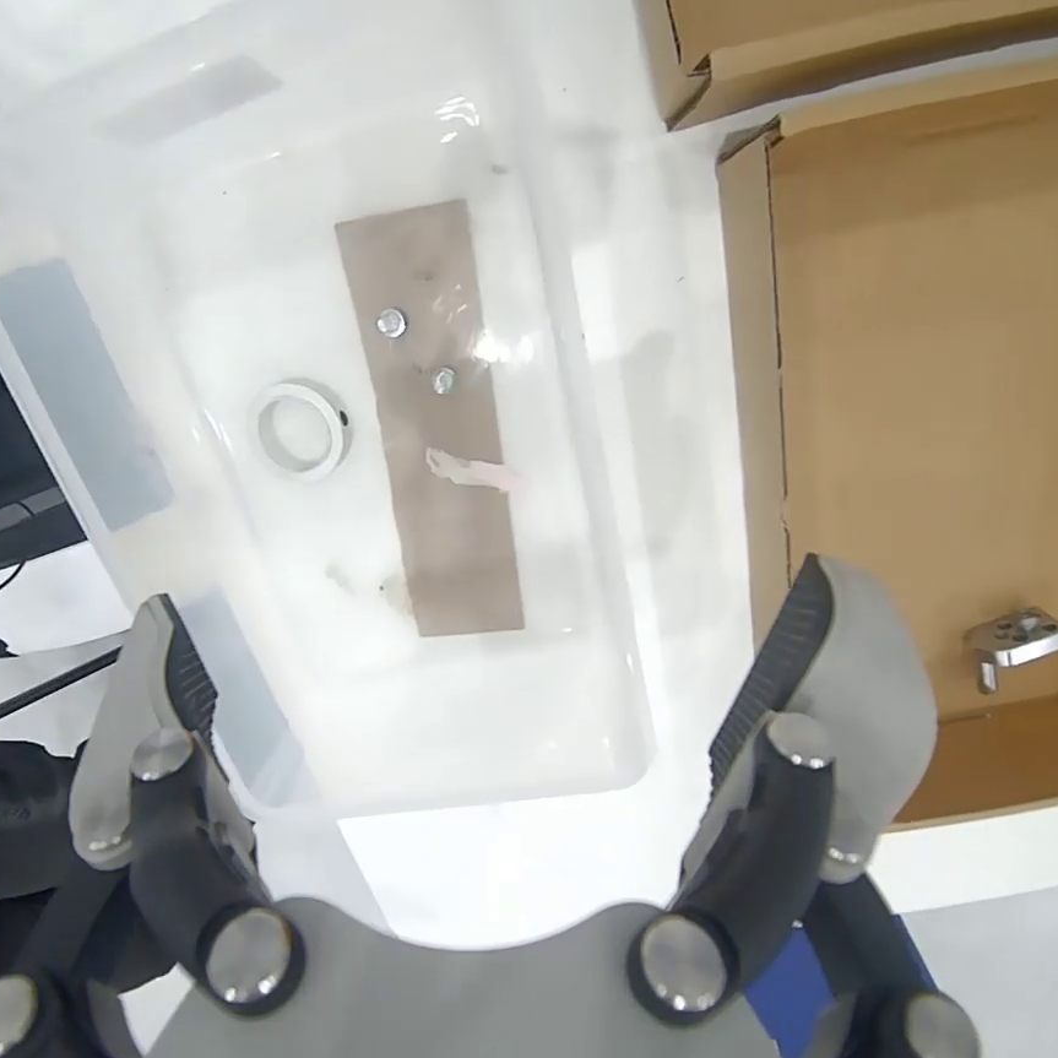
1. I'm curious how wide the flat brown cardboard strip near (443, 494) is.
I'd say 2.3 in.
